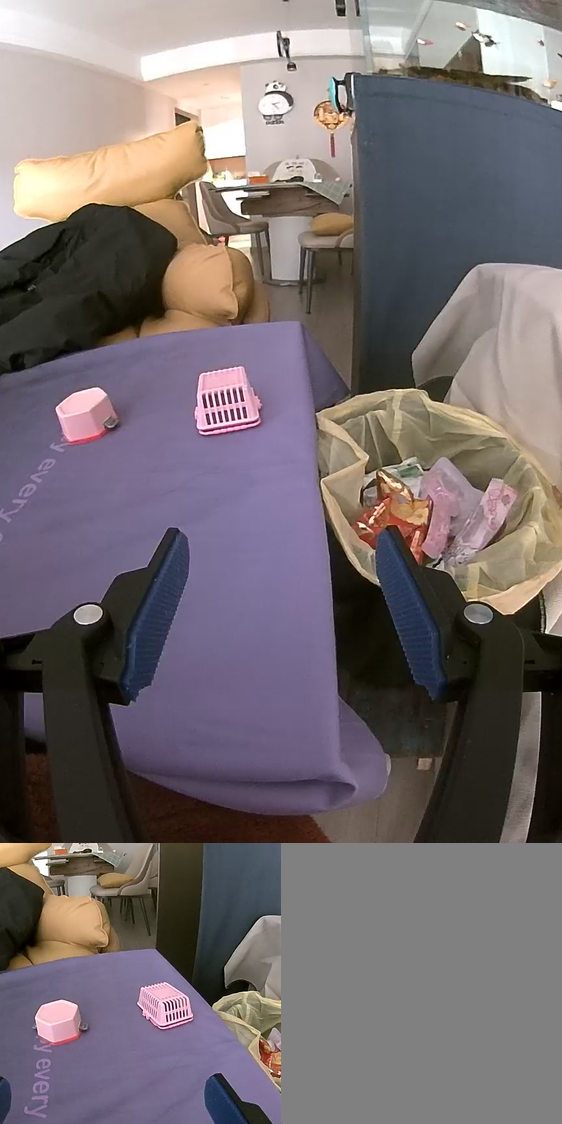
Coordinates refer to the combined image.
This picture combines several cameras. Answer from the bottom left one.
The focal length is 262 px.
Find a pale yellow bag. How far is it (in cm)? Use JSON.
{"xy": [250, 1011], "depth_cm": 43.4}
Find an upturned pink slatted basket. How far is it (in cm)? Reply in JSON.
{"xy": [165, 1005], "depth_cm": 36.3}
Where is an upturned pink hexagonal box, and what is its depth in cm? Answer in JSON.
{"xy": [58, 1022], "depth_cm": 34.9}
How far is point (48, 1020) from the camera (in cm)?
35.2
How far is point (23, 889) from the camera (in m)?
0.764
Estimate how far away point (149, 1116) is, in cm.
24.8
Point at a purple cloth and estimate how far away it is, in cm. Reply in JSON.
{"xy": [109, 1079], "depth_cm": 29.6}
